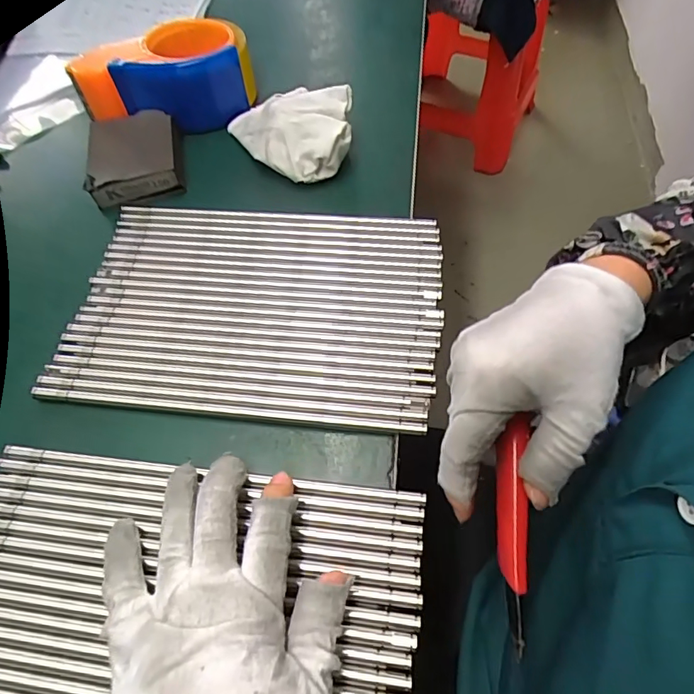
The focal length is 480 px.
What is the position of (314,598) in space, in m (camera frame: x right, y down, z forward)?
(-0.015, 0.112, 0.216)

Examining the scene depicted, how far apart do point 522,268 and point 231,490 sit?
1.273 m

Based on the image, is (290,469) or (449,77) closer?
(290,469)

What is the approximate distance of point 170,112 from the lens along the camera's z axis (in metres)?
0.414

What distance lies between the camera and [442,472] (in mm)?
239

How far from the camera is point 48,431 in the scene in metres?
0.293

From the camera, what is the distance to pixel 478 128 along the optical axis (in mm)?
1370

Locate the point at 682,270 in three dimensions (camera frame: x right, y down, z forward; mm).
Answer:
(167, -38, 241)

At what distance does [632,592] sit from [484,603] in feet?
0.588

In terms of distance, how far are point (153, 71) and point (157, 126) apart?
0.132ft

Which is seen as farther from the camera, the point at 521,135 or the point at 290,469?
the point at 521,135

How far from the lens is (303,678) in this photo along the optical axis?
193mm

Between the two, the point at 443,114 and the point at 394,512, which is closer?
the point at 394,512

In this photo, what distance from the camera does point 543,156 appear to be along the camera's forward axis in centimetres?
147.3

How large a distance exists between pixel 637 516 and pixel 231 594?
6.64 inches

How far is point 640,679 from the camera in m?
0.152

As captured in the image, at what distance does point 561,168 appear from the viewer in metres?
1.482

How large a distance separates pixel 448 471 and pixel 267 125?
0.297m

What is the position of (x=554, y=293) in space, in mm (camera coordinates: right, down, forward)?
(102, -26, 238)

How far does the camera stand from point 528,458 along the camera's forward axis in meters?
0.226

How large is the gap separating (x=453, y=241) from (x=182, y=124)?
3.155 ft

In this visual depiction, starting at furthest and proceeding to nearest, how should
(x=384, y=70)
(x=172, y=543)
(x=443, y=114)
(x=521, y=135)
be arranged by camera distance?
1. (x=521, y=135)
2. (x=443, y=114)
3. (x=384, y=70)
4. (x=172, y=543)

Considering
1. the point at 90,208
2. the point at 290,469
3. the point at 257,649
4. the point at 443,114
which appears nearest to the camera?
the point at 257,649
